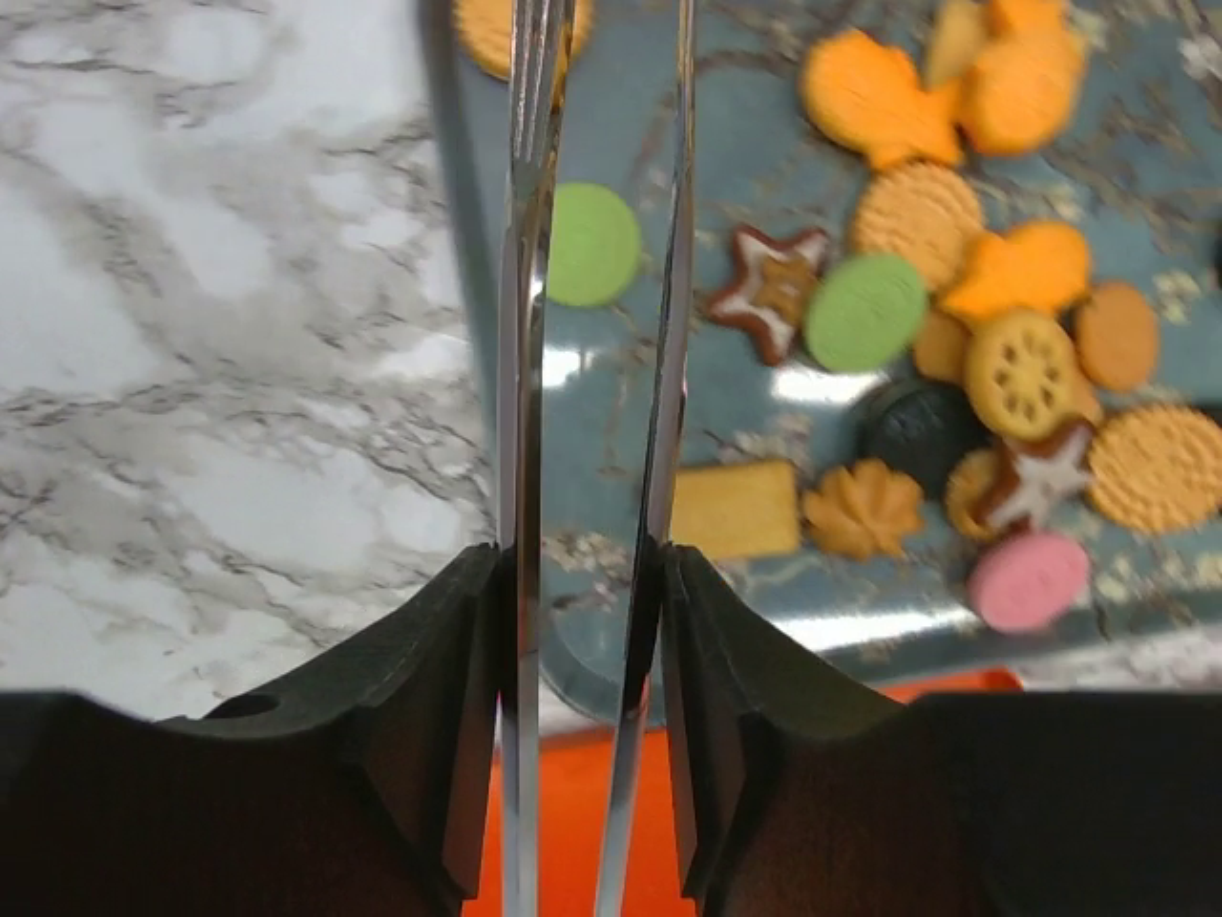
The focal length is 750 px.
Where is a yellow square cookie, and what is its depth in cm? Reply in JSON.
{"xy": [736, 511], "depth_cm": 27.9}
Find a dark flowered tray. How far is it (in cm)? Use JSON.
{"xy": [1135, 172], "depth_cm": 28.2}
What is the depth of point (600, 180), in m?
0.27
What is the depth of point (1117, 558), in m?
0.30
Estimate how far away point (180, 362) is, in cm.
27.8
